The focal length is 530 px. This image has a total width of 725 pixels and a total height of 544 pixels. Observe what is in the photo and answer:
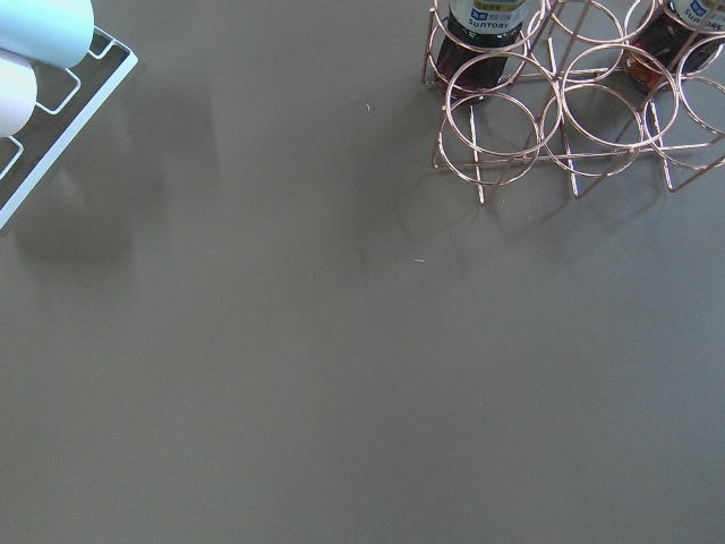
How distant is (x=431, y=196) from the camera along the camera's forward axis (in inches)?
19.84

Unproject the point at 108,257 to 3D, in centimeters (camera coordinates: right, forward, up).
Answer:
(-24.4, 50.4, 1.7)

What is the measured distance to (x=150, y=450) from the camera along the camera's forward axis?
467mm

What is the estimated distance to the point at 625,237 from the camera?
48.9 centimetres

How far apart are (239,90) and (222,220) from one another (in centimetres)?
13.8

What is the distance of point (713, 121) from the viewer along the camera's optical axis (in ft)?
1.668

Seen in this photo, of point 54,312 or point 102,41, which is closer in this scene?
point 54,312

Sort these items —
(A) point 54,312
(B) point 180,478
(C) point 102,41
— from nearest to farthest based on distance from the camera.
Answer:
1. (B) point 180,478
2. (A) point 54,312
3. (C) point 102,41

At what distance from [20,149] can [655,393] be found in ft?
2.110

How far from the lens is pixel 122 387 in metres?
0.479

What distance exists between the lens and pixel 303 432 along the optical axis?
465 millimetres

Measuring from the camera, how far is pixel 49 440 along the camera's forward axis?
0.472m

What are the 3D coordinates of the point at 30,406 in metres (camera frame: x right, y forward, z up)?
(-0.304, 0.479, -0.120)

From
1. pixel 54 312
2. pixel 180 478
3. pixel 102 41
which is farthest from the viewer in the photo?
pixel 102 41

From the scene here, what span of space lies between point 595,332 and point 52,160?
54.6 centimetres

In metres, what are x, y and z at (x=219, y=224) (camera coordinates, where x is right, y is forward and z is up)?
(-0.138, 0.506, 0.048)

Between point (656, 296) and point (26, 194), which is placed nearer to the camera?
point (656, 296)

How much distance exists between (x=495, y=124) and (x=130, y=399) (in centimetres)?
43.0

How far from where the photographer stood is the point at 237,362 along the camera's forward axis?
48.0cm

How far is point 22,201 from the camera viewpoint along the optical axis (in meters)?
0.517

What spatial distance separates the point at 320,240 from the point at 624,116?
0.320 m

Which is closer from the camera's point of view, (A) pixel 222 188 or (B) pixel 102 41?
(A) pixel 222 188

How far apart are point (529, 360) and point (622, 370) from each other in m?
0.081
